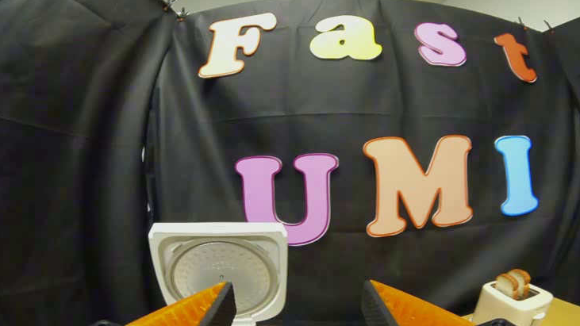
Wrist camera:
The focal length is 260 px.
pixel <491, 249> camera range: 54.1cm.
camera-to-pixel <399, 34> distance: 68.6cm.
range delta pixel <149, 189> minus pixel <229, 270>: 32.3cm.
